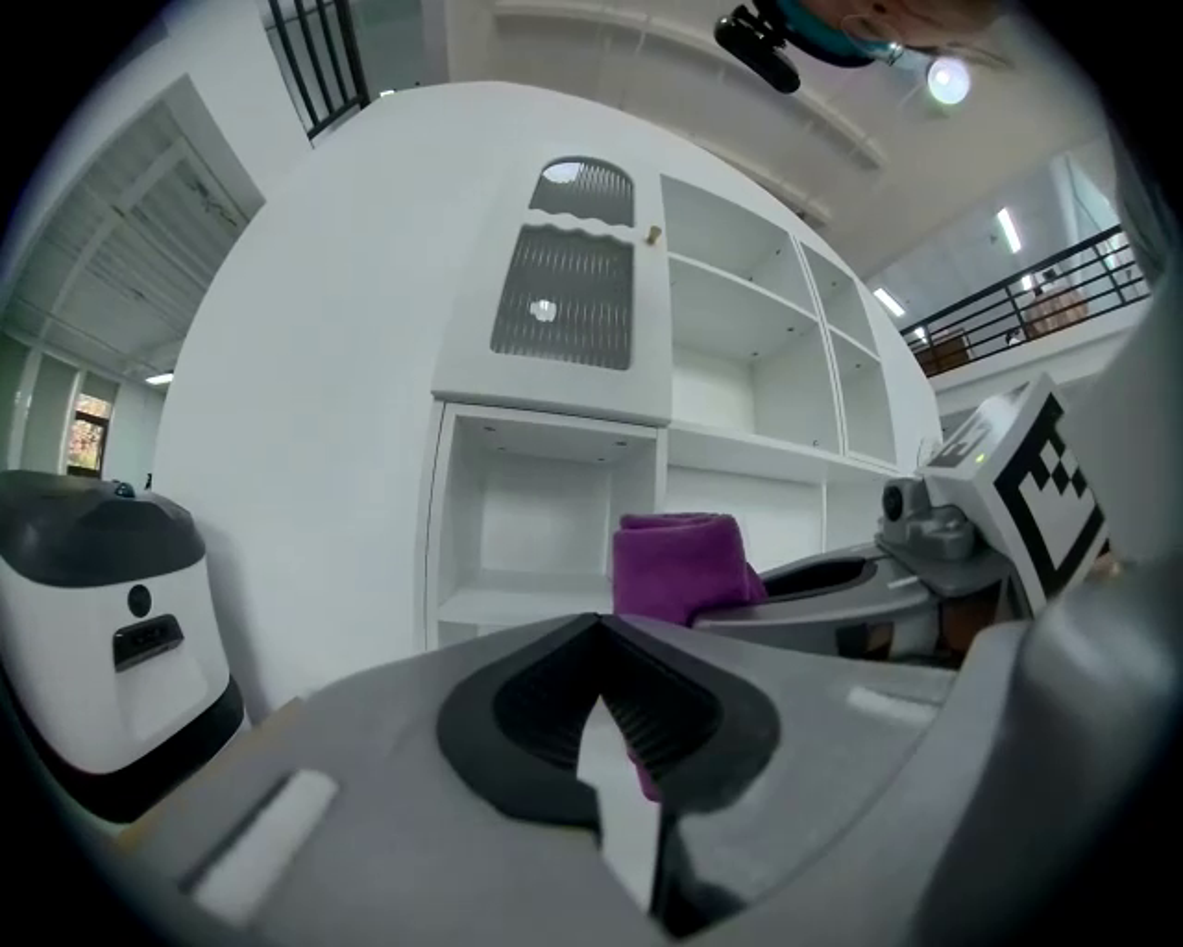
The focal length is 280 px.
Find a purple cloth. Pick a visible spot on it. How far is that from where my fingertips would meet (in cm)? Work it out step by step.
Where the fingertips would meet: at (614, 604), depth ≈ 11.0 cm
Purple cloth: at (675, 563), depth ≈ 12.8 cm
Forward = object depth - fingertip depth = 12.8 - 11.0 = 1.8 cm
Right of the fingertips ≈ 3.0 cm
Down from the fingertips ≈ -1.2 cm
Straight-line distance = sqrt(forward^2 + right^2 + down^2) = sqrt(1.8^2 + 3.0^2 + (-1.2)^2) = 3.7 cm
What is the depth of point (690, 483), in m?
0.630
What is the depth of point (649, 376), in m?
0.346
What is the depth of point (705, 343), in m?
0.629
